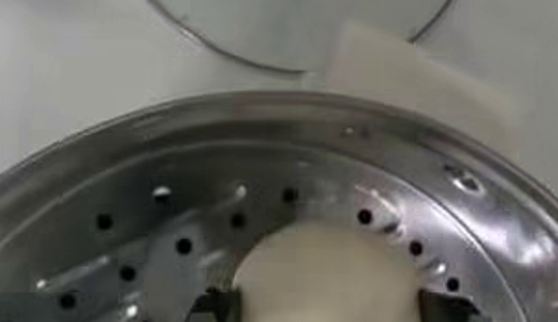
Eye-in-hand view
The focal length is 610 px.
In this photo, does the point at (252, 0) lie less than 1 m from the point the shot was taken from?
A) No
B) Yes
B)

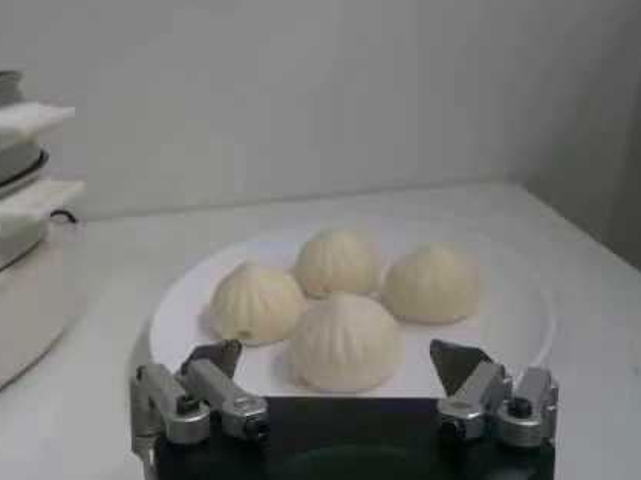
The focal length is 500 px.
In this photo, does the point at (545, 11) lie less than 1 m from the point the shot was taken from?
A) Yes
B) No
A)

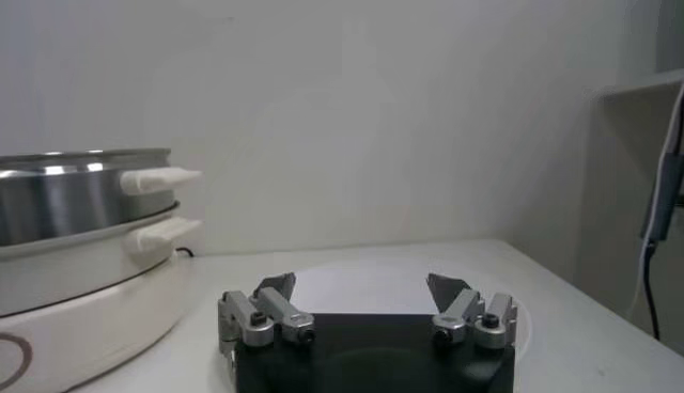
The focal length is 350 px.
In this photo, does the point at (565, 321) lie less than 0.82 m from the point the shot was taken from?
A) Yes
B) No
A)

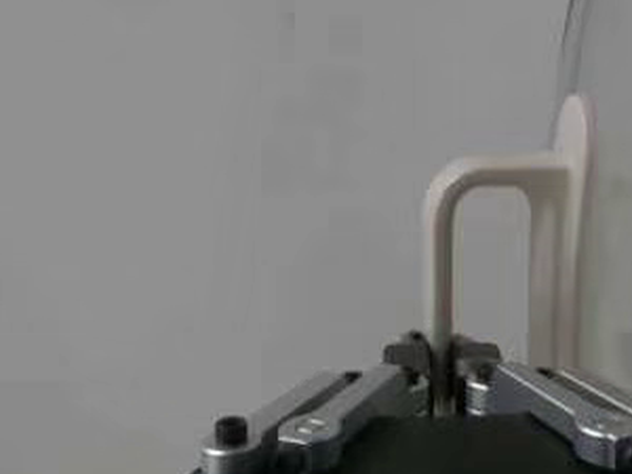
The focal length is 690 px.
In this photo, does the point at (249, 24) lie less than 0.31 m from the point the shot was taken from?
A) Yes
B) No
B)

